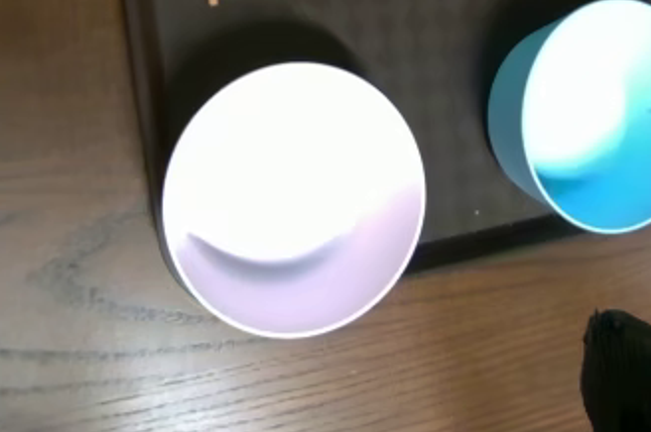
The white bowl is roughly 120mm across.
